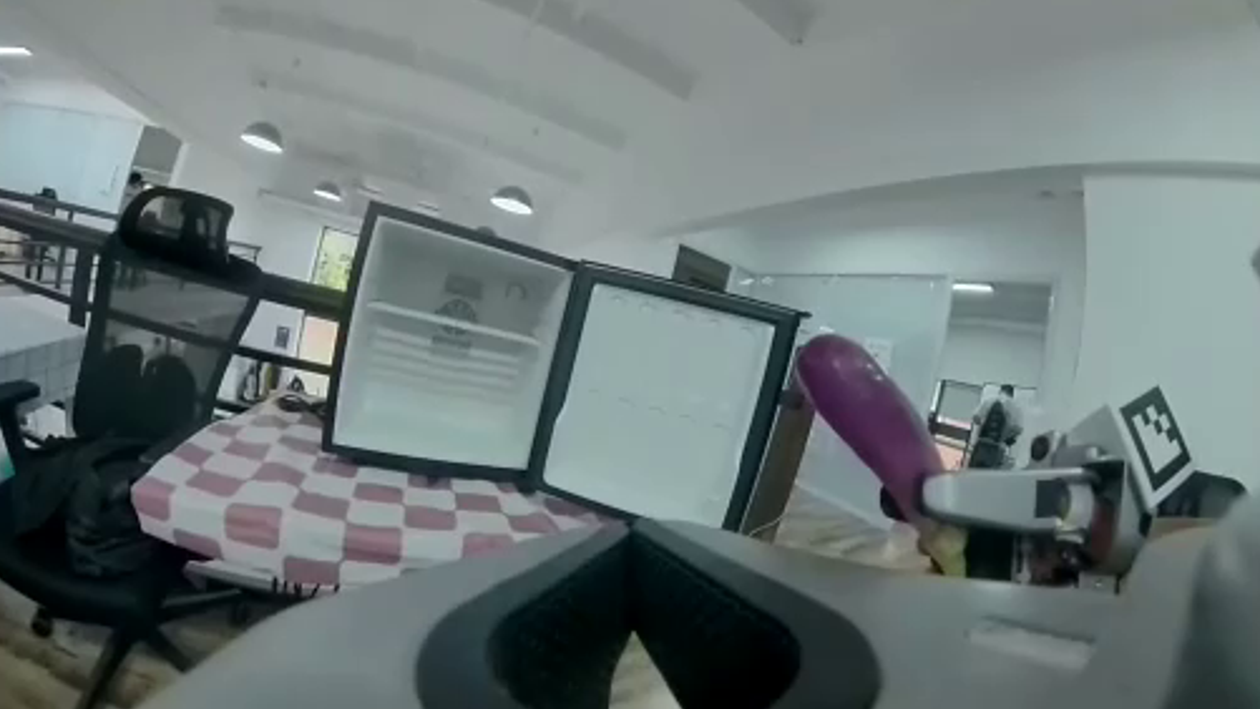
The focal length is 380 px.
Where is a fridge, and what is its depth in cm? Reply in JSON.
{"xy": [612, 388], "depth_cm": 69.9}
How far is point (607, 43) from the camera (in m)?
2.986
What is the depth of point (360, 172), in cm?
454.7
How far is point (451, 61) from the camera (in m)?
3.289
